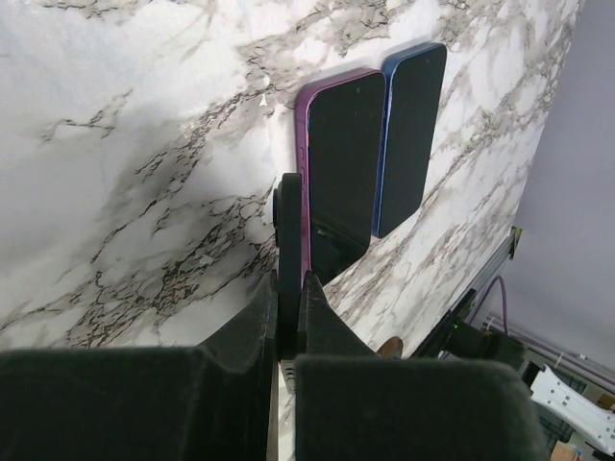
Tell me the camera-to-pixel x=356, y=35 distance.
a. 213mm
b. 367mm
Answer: a
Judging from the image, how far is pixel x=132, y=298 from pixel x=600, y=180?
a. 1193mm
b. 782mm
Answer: b
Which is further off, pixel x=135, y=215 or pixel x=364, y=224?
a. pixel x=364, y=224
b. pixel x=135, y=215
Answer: a
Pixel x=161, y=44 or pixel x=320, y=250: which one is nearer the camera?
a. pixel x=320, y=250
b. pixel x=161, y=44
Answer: b
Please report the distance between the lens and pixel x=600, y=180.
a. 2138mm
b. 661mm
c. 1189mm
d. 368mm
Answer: b
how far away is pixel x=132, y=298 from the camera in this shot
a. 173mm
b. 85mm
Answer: a
